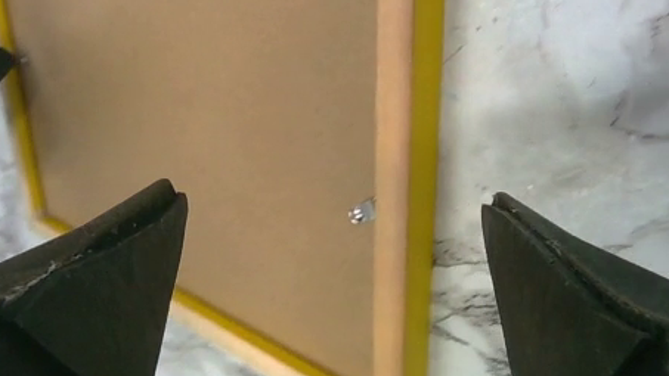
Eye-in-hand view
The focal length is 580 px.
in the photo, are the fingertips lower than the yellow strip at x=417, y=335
no
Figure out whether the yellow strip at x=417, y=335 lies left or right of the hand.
right
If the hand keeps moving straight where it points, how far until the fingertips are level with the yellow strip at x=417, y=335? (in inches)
0.4 inches
